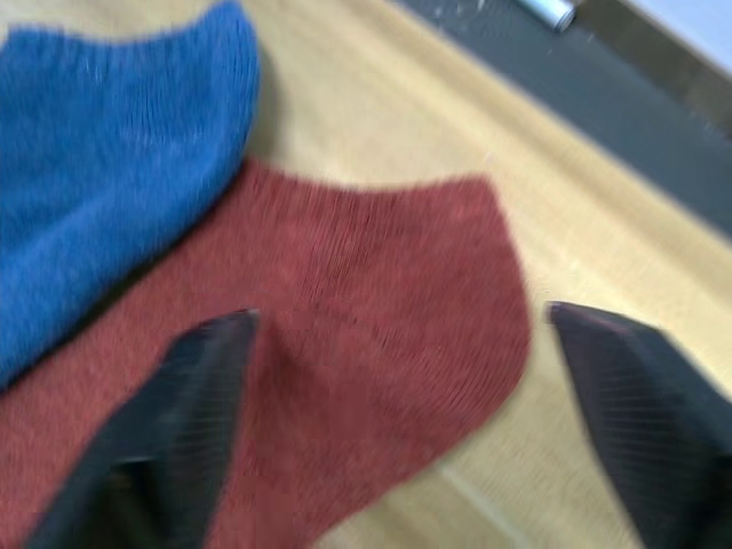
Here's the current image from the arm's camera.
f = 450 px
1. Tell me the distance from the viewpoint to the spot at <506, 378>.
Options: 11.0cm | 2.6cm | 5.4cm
11.0cm
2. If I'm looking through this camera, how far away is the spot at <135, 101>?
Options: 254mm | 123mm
123mm
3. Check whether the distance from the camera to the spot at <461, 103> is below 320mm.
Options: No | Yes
Yes
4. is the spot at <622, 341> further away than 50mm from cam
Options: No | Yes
Yes
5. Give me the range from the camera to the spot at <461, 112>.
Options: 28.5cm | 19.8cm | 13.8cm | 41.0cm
13.8cm
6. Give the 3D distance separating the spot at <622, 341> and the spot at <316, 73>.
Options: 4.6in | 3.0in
4.6in
